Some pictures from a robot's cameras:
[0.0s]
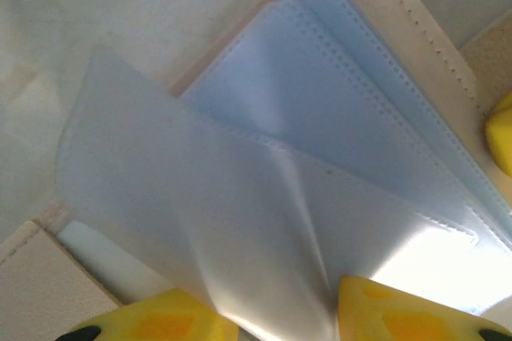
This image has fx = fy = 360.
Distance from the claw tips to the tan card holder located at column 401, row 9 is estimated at 3.0 inches.
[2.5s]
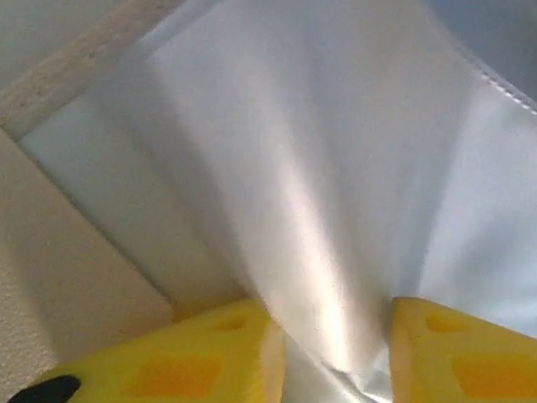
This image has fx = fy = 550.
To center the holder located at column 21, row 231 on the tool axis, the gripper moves 1.8 inches left and 0.9 inches up.
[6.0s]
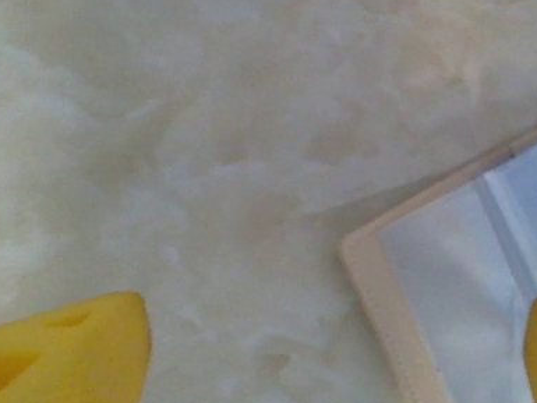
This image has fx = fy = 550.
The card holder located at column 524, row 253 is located 6.8 inches from the end effector's fingertips.
